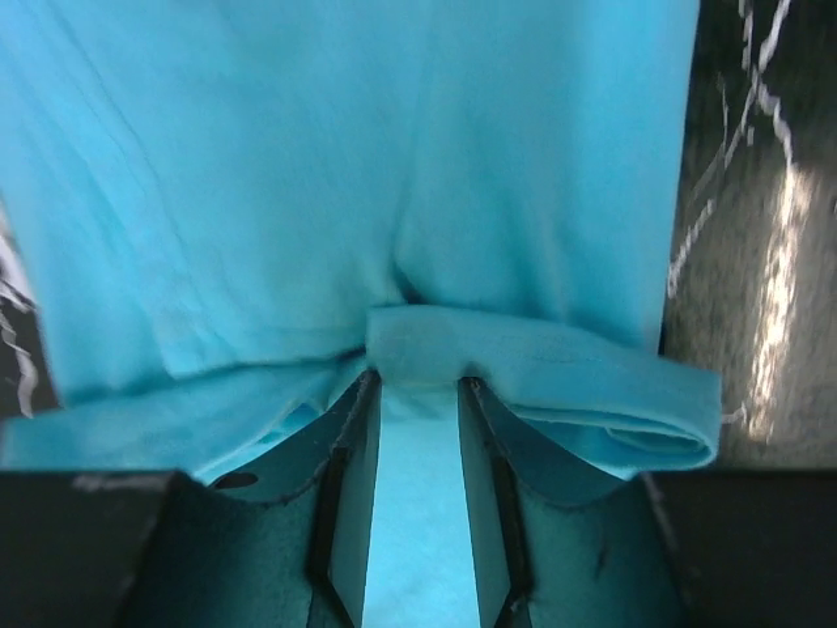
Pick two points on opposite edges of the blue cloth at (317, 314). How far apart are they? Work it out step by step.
True size ≈ 19.6 cm
Edges: (41, 314), (661, 314)
Size in the image = 661 - 41 = 620 px
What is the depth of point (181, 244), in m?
0.150
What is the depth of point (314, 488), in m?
0.071
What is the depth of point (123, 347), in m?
0.170
